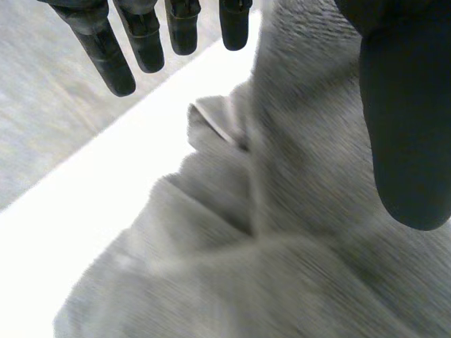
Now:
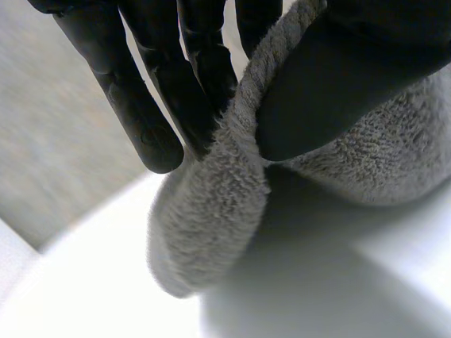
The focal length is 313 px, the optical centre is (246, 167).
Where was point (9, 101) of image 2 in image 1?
out of view
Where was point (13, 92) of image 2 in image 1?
out of view
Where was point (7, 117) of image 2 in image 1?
out of view
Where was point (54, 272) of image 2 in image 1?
out of view
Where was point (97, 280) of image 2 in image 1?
out of view
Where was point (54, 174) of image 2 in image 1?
out of view
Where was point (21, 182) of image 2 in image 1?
out of view
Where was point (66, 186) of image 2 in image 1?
out of view
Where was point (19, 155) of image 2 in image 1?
out of view
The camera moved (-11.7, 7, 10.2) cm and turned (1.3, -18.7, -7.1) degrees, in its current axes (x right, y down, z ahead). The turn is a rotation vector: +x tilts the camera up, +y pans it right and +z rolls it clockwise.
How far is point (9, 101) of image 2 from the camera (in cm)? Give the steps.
In image 1: out of view, so can't triangulate
Estimated depth ≈ 56.6 cm
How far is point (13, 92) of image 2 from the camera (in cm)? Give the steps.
In image 1: out of view, so can't triangulate
Estimated depth ≈ 56.6 cm
